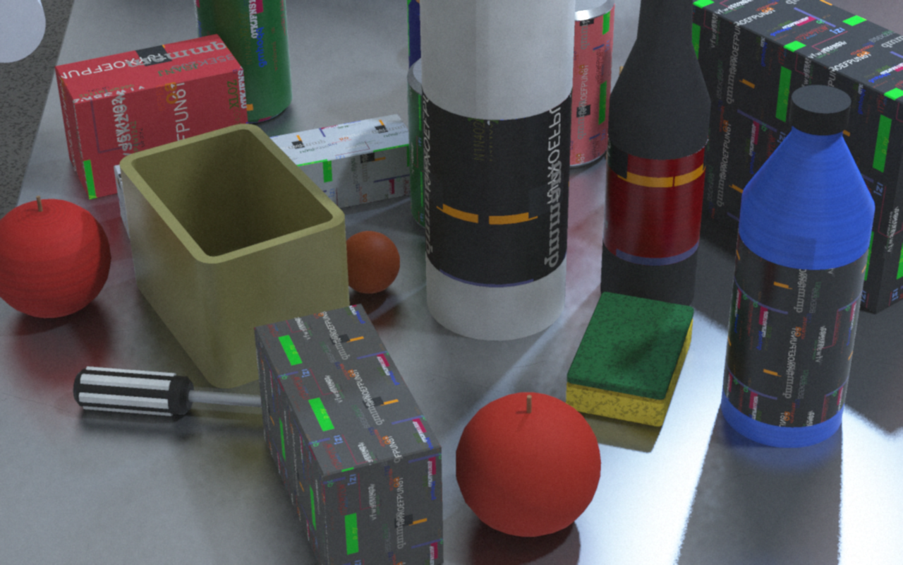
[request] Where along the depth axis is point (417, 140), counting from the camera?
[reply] Looks like 110.5cm.
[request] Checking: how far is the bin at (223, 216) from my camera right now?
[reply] The depth is 110.6cm.
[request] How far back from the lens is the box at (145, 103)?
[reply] Around 115.9cm.
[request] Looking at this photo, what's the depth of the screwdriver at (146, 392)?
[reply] Close to 97.3cm.
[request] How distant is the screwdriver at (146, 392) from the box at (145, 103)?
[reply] About 26.5cm apart.
